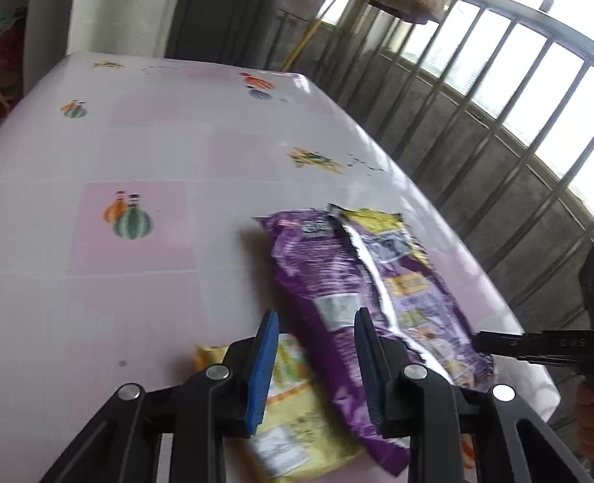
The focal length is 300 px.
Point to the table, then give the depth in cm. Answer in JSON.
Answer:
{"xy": [74, 304], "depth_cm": 13.4}

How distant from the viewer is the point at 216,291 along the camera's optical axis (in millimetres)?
179

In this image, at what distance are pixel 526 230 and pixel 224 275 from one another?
2.931 feet

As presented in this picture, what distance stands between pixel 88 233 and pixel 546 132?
3.313ft

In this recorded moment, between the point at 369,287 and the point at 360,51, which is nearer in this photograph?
the point at 369,287

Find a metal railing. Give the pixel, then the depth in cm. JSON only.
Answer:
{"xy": [533, 140], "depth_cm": 63.4}

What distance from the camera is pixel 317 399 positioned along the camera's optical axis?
137mm

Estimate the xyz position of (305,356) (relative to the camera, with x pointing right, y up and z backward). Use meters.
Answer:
(0.004, -0.063, -0.155)

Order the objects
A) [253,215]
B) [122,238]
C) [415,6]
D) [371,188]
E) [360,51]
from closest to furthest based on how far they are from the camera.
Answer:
[122,238]
[253,215]
[371,188]
[415,6]
[360,51]

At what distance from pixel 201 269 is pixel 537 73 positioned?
3.412ft

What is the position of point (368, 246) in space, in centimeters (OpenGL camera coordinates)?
(5.4, -0.4, -22.0)

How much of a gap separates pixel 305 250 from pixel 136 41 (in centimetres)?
80.2

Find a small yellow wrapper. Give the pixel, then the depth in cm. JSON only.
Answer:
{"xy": [296, 415], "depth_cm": 12.6}

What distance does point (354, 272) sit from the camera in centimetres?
19.6

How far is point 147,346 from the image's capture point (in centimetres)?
13.8

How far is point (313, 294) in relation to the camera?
175 mm

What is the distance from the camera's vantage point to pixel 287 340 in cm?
15.7

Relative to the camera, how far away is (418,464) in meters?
0.043

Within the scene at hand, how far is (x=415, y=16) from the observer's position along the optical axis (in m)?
0.756
